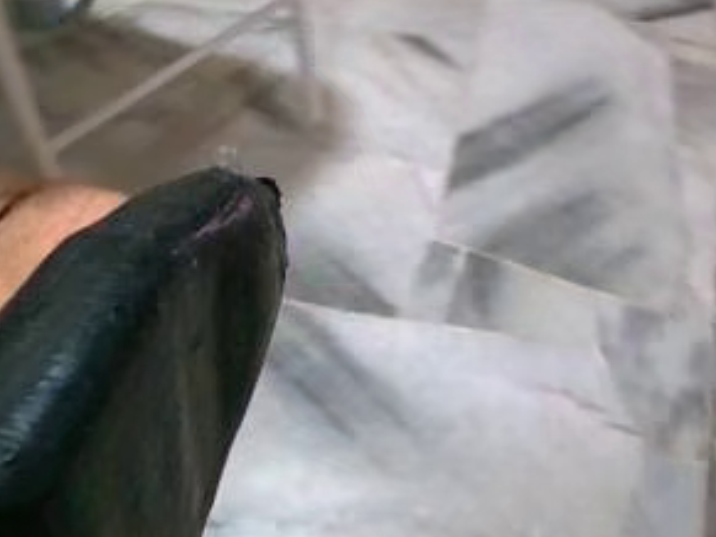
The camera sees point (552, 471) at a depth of 100.6 centimetres.
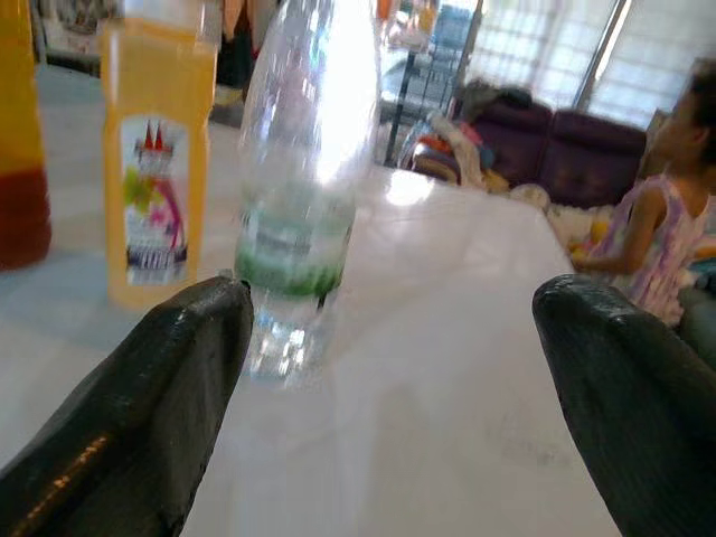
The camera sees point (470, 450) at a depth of 23.6 centimetres.
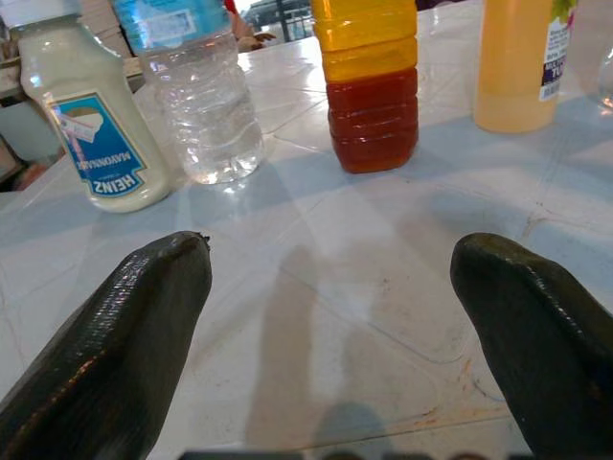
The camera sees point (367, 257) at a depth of 18.9 centimetres.
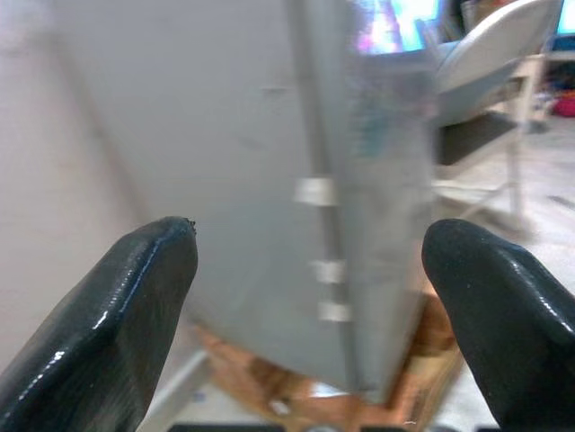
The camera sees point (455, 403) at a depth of 82.1 centimetres.
